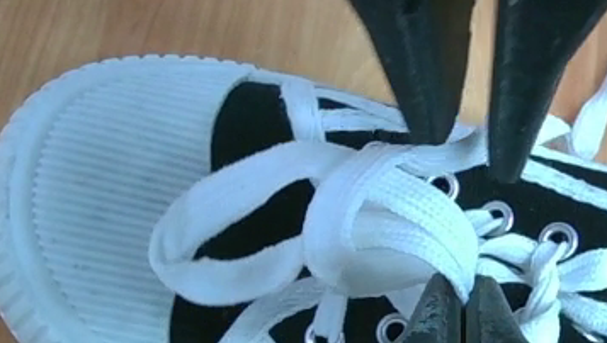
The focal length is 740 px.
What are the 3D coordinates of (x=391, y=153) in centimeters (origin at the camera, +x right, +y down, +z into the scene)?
(1.7, -0.3, 14.2)

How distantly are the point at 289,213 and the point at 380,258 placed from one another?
2.9 centimetres

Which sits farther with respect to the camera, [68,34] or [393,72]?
[68,34]

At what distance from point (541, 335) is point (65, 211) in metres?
0.10

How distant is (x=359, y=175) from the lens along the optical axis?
0.444 ft

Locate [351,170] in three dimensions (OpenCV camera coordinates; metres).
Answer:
(0.009, 0.000, 0.138)

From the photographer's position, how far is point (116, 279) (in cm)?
16.4

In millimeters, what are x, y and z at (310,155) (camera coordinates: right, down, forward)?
(2, -3, 151)

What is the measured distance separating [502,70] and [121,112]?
94mm

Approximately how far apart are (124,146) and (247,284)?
4.1cm

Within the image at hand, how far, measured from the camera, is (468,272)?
0.419 ft

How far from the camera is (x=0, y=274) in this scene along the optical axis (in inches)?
6.64

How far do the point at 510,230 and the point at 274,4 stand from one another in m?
0.11

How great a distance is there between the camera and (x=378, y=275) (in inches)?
5.31

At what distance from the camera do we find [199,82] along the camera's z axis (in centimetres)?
17.7

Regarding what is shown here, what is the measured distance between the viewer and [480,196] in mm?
161

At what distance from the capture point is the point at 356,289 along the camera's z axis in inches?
5.52

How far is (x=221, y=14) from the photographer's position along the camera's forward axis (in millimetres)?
225
